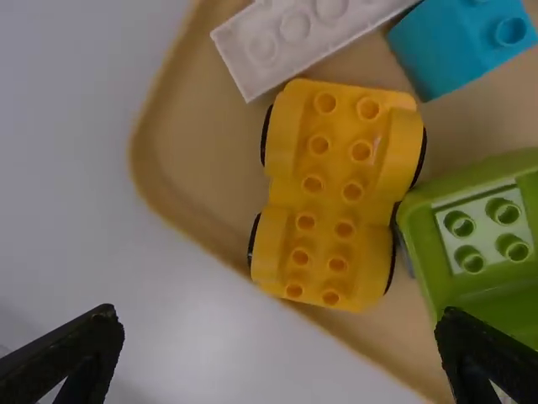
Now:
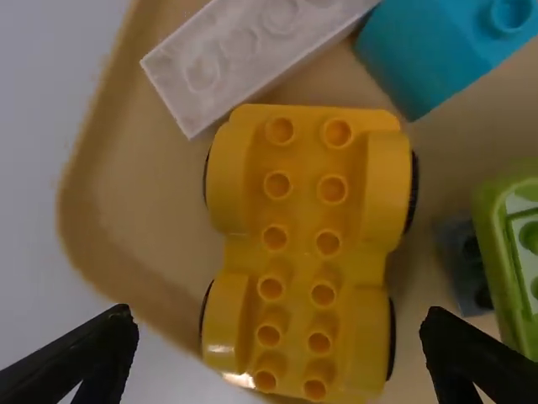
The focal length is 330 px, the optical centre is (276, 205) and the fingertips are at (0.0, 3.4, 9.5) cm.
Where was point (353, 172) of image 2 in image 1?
[377, 140]
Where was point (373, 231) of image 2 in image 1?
[387, 186]
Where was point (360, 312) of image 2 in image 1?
[370, 244]
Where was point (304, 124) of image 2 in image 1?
[344, 100]
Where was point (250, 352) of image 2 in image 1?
[285, 269]
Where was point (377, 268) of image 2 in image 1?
[386, 214]
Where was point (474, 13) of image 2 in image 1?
[482, 28]
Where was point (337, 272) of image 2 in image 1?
[356, 214]
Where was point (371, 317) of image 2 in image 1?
[377, 248]
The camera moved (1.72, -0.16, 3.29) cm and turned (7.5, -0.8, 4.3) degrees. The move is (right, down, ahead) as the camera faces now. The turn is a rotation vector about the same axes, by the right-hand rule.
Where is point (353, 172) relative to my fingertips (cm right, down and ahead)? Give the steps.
Same point in image 1: (377, 140)
Lens distortion: small
Without the rotation = (377, 140) rotated by (-7.5, 0.8, -4.3) degrees = (377, 176)
Shift in x = 377 - 353 = 24 px
Pixels from centre = 377 - 276 = 101 px
Depth = (focal length * move right - pixels from centre * move ahead) / shift = (330 * 1.72 - 101 * 3.29) / 24 = (567.6 - 332.29) / 24 = 235.31 / 24 = 9.8 cm
Right of the camera = (x - centre x) * depth / focal length = (353 - 276) * 9.8 / 330 = 2.3 cm
Down from the camera = (y - centre y) * depth / focal length = (172 - 205) * 9.8 / 330 = -1.0 cm
From the fingertips = (right, down, depth) - fingertips = (2.3, -1.0, 9.8) - (0.0, 3.4, 9.5) = (2.3, -4.4, 0.3) cm
Between the fingers? no
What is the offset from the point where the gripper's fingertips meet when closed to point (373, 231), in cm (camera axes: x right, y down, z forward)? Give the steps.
Same point in image 1: (387, 186)
Lens distortion: small
Without the rotation = (387, 186) rotated by (-7.5, 0.8, -4.3) degrees = (392, 221)
Shift in x = 392 - 373 = 19 px
Pixels from centre = 392 - 276 = 116 px
Depth = (focal length * move right - pixels from centre * move ahead) / shift = (330 * 1.72 - 116 * 3.29) / 19 = (567.6 - 381.64) / 19 = 185.96 / 19 = 9.8 cm
Right of the camera = (x - centre x) * depth / focal length = (373 - 276) * 9.8 / 330 = 2.9 cm
Down from the camera = (y - centre y) * depth / focal length = (231 - 205) * 9.8 / 330 = 0.8 cm
From the fingertips = (right, down, depth) - fingertips = (2.9, 0.8, 9.8) - (0.0, 3.4, 9.5) = (2.9, -2.6, 0.3) cm
Between the fingers? no
